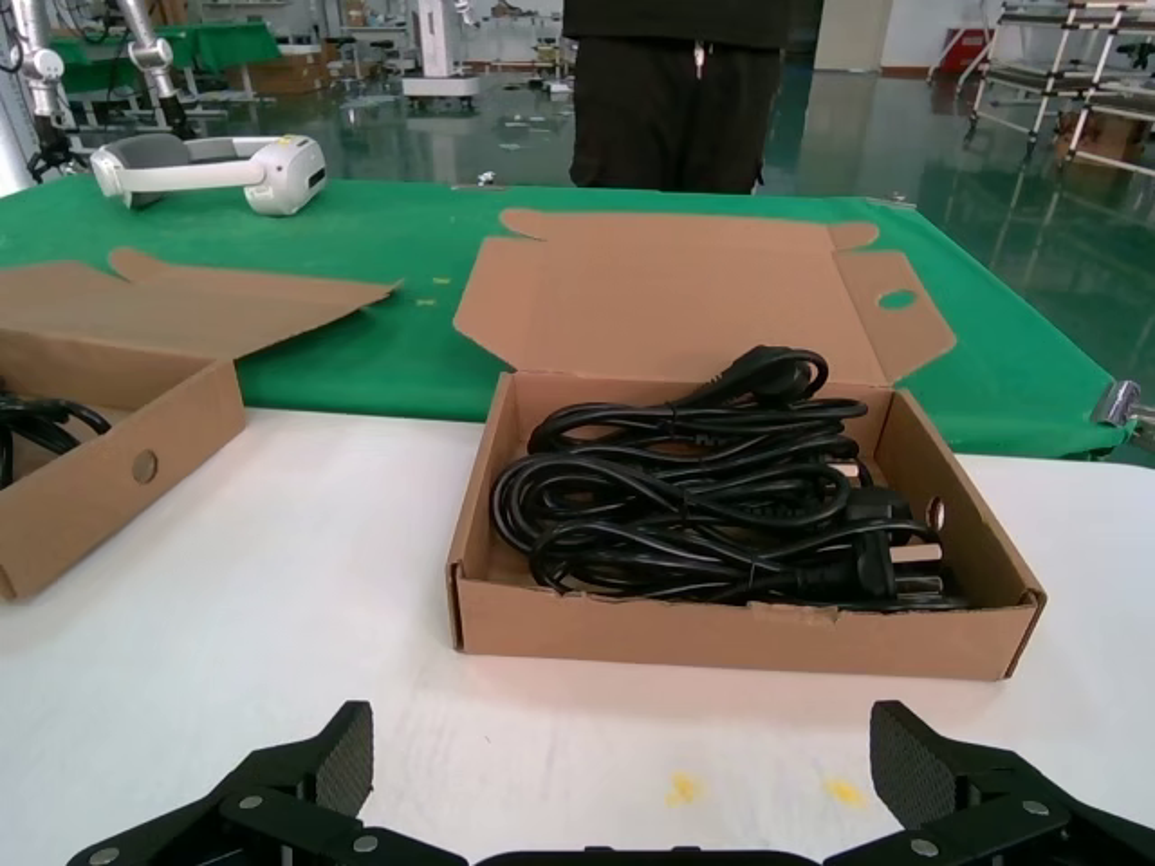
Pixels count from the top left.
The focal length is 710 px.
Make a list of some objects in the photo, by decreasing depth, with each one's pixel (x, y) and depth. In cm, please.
brown cardboard box: [1116, 138], 396.7 cm
white VR headset: [277, 174], 80.1 cm
brown cardboard box: [610, 307], 49.7 cm
brown cardboard box: [152, 349], 46.6 cm
black power cable: [38, 421], 41.4 cm
black power cable: [744, 488], 35.8 cm

